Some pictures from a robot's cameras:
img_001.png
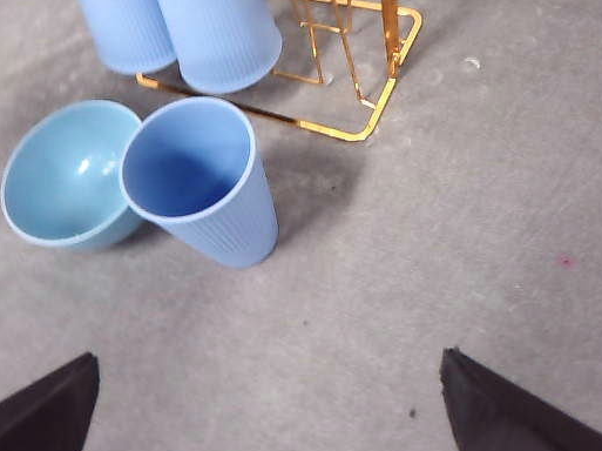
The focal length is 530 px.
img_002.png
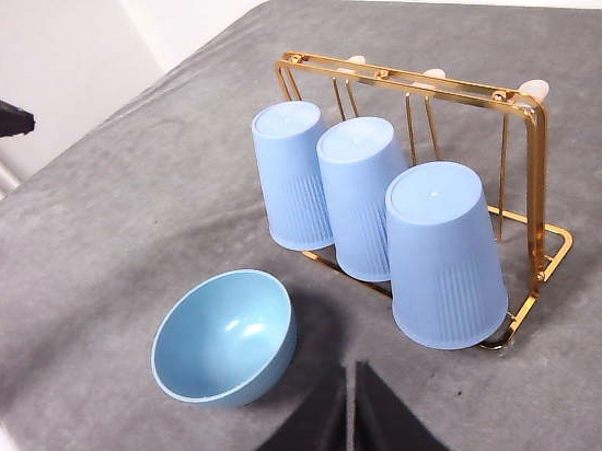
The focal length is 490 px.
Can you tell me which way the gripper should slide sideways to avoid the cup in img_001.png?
right
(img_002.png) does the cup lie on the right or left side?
right
